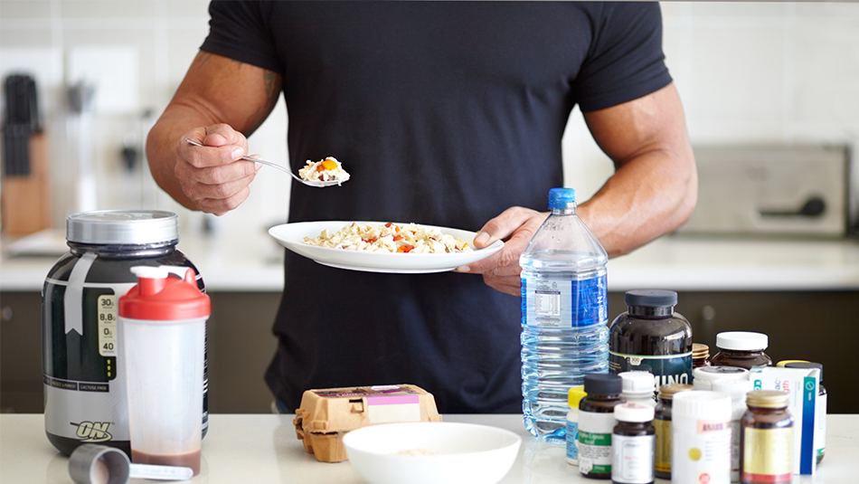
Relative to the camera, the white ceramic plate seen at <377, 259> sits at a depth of 1.45 metres.
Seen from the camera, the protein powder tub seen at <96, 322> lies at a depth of 1.36 metres.
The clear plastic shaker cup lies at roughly 1.30 metres from the camera.
